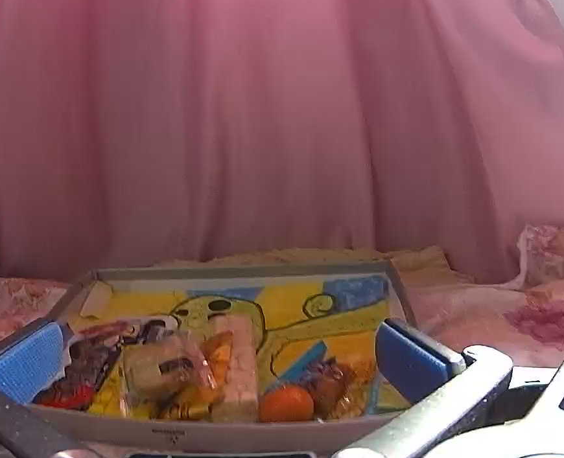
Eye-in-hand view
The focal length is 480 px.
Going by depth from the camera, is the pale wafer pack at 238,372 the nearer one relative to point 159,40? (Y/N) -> Y
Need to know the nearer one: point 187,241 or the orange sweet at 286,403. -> The orange sweet at 286,403
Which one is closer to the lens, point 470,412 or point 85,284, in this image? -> Point 470,412
